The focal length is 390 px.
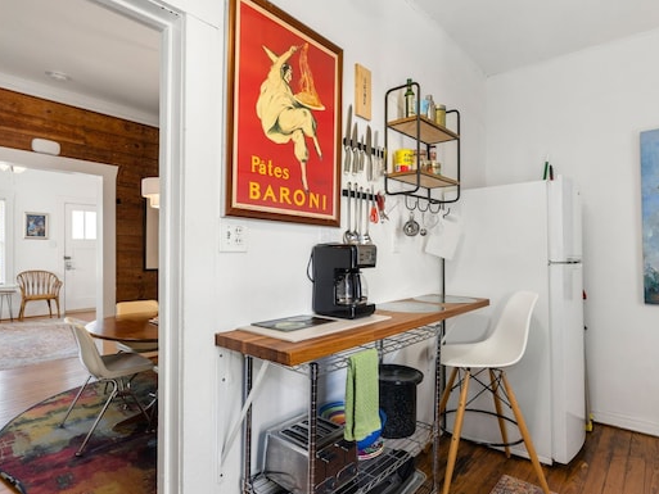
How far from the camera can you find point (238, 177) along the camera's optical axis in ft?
4.66

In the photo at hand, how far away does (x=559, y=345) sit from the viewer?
7.45 feet

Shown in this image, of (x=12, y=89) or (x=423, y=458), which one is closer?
(x=423, y=458)

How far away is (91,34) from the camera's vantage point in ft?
9.16

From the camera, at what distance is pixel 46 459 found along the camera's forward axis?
225cm

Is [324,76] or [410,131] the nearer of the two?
[324,76]

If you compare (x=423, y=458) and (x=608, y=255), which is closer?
(x=423, y=458)

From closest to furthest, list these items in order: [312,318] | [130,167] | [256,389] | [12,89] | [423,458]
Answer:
[256,389], [312,318], [423,458], [12,89], [130,167]

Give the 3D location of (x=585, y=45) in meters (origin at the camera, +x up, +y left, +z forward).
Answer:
(1.49, -1.88, 2.98)

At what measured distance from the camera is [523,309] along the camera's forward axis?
218cm

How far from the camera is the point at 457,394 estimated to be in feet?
8.64

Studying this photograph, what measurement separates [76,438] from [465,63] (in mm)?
3862

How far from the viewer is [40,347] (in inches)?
188

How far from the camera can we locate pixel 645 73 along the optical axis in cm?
282

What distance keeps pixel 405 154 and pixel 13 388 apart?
387 centimetres

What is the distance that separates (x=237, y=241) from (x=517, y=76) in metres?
3.00

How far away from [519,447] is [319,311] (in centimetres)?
163

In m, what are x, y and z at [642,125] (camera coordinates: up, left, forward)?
(0.85, -2.18, 2.81)

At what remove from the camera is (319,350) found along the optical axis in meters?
1.17

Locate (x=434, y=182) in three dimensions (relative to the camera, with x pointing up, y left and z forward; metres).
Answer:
(0.39, -0.64, 2.43)

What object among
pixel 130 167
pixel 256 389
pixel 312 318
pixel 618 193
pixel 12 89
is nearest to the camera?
pixel 256 389

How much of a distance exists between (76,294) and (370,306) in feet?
24.2

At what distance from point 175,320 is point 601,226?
3.01 meters
